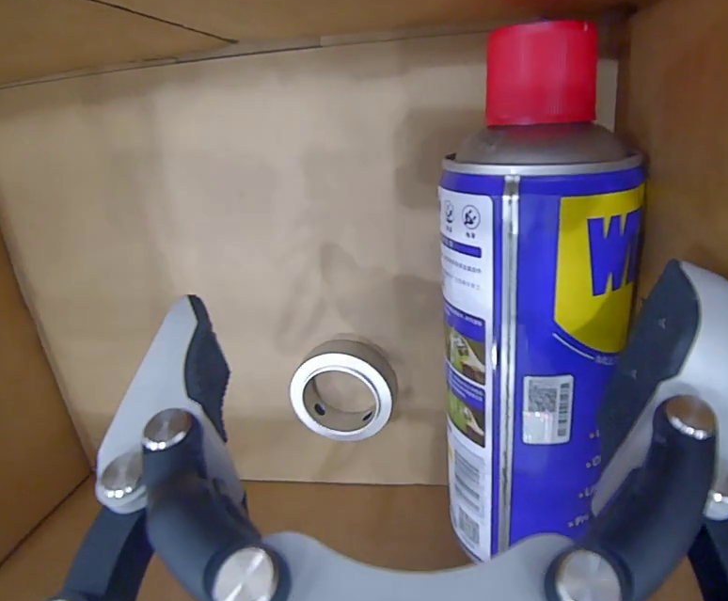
Tell me how much more distant point [323, 434] is than point [557, 178].
a. 2.1 cm
b. 11.9 cm
c. 3.7 cm
d. 6.6 cm
b.
Work out how far the spray can near [547, 326] is from the camera's viewpoint.
a. 6.6 cm
b. 12.7 cm
b.
How far back from the lens is point [168, 171]?
a. 12.3 cm
b. 20.9 cm
b.
Find the depth of point [303, 517].
a. 11.5 cm
b. 51.9 cm
c. 110.0 cm
d. 24.5 cm
d.
How far away does point [496, 259] sit from the point where this was shot?
a. 12.7 cm
b. 8.1 cm
a.
checking depth order, point [609, 140] or point [291, 523] nearer the camera?
a. point [609, 140]
b. point [291, 523]
a.
